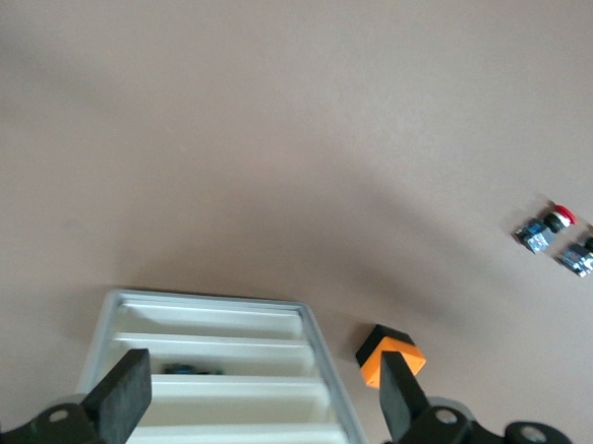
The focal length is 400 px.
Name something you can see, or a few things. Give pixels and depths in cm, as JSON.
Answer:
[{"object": "stacked fronts", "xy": [216, 396], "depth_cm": 43.9}]

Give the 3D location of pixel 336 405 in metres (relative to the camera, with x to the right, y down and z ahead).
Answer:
(0.046, 0.215, 0.458)

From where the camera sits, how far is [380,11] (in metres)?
0.45

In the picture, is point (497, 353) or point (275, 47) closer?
point (275, 47)

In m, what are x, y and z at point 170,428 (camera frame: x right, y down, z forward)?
(-0.120, 0.197, 0.370)

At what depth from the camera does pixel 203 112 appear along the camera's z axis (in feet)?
1.52

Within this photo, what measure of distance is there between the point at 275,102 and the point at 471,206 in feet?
1.10

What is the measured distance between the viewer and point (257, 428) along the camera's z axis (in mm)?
398

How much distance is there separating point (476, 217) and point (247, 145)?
36.6 cm

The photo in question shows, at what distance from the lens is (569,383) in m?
0.84

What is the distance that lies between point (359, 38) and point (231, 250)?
0.32m

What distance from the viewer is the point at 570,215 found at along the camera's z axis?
62.7 cm

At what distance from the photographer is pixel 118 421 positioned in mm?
122

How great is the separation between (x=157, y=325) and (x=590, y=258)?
27.16 inches

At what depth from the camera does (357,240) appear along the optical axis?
0.58 m

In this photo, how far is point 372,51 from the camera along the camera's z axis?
471mm

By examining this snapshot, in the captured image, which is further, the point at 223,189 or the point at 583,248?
the point at 583,248
